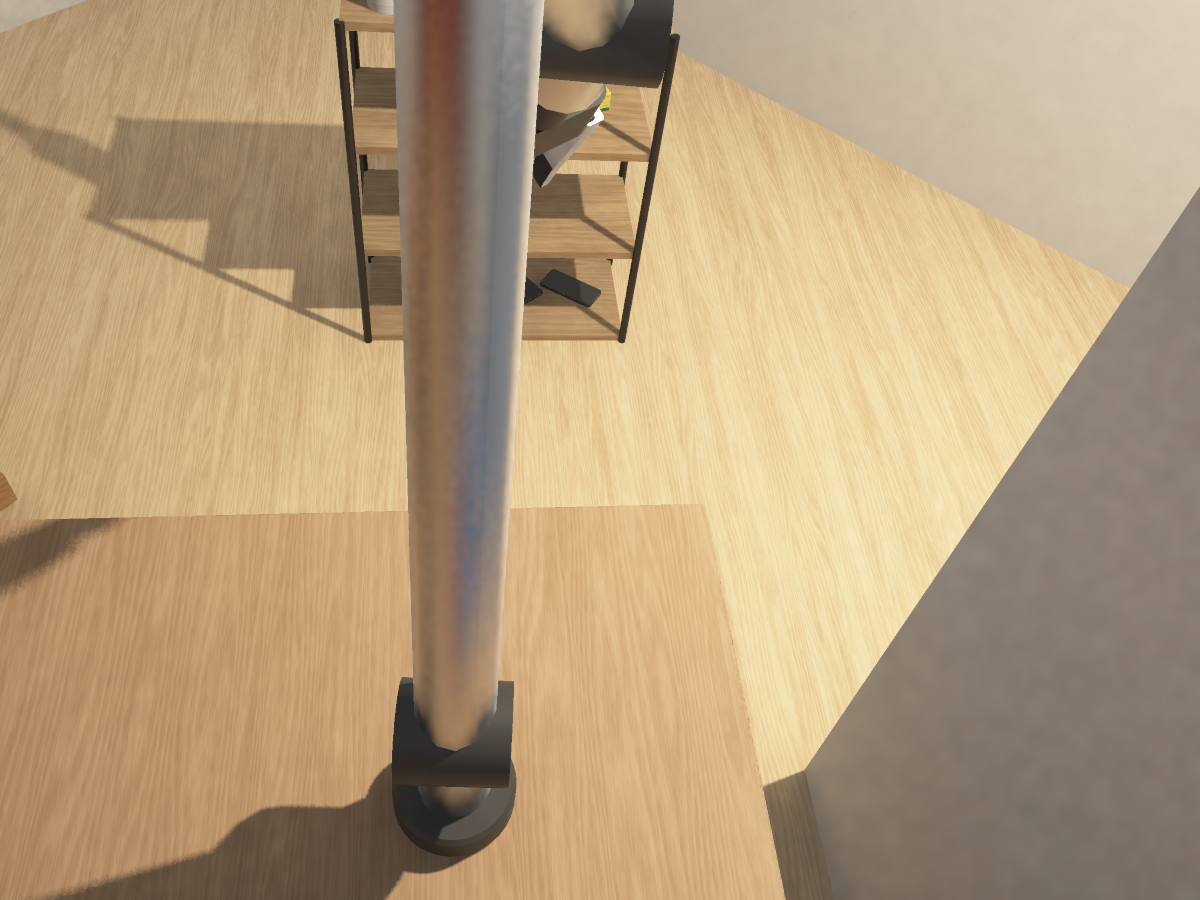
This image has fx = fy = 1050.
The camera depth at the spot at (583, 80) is 641 mm.
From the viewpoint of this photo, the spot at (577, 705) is 1010 mm away.
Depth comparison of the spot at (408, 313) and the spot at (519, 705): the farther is the spot at (519, 705).
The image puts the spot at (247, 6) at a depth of 3281 mm.
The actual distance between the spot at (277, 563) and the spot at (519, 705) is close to 292 mm.
